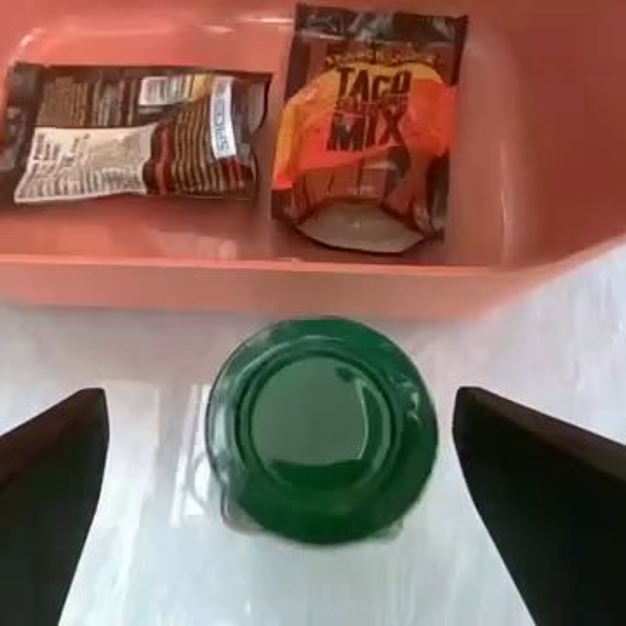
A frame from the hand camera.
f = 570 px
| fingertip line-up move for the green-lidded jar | right: 0.6 cm, down: 0.0 cm |
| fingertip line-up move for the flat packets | right: 4.7 cm, up: 4.9 cm |
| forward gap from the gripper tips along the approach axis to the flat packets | 15.5 cm |
